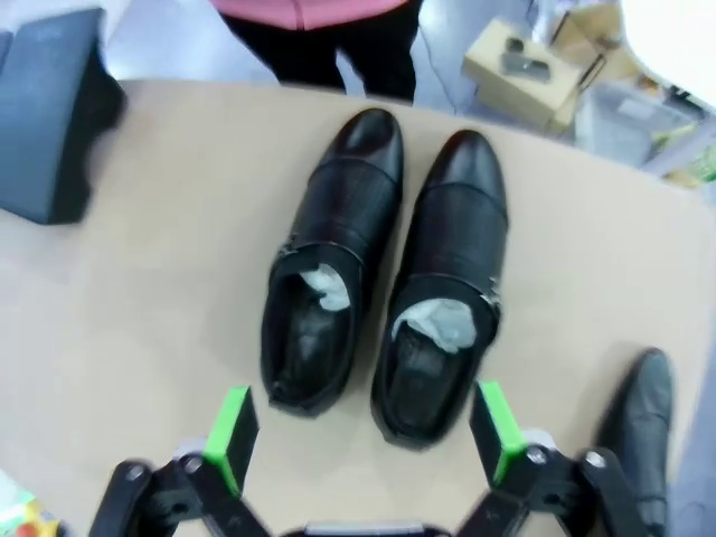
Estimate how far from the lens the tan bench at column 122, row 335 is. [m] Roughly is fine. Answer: 0.38
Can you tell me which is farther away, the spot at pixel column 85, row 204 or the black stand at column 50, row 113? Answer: spot at pixel column 85, row 204
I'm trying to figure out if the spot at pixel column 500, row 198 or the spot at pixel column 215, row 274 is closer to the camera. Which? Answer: spot at pixel column 500, row 198
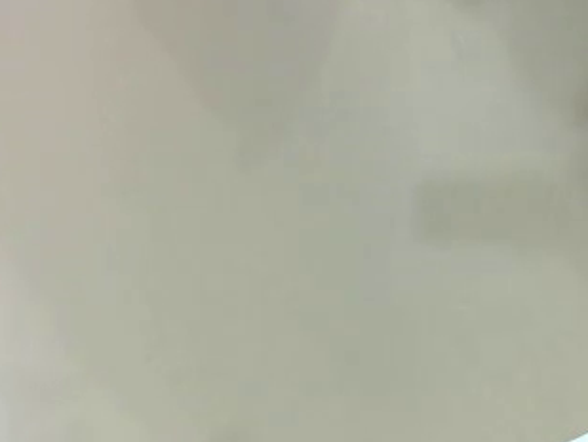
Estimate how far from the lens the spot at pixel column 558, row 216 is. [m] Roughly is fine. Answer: 0.31
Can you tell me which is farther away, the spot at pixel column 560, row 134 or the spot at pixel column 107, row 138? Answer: spot at pixel column 107, row 138
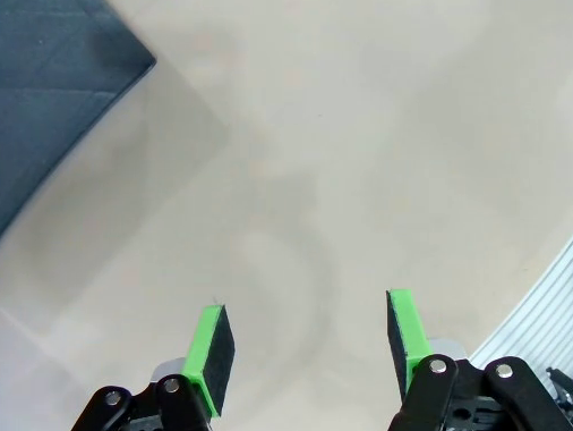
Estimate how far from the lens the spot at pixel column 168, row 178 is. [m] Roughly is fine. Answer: 0.27
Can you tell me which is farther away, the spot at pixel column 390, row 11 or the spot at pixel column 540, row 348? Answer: spot at pixel column 540, row 348
